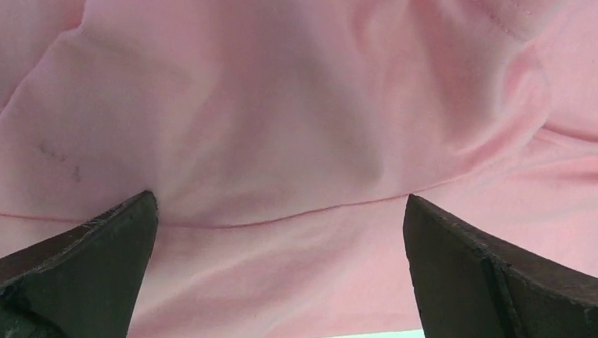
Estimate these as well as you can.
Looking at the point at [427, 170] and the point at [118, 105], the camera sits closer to the point at [118, 105].
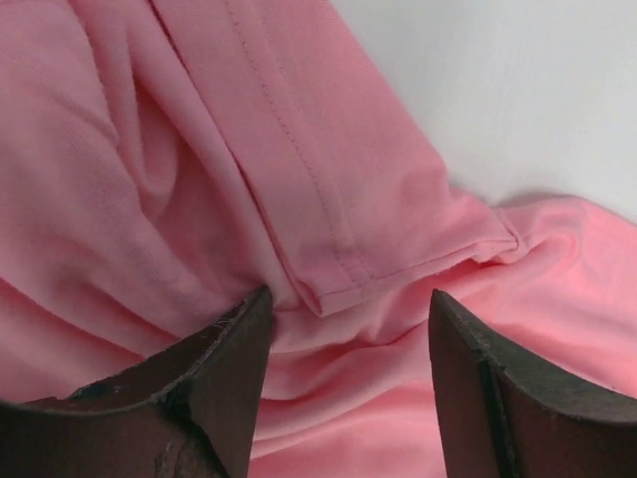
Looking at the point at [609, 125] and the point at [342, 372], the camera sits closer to the point at [342, 372].
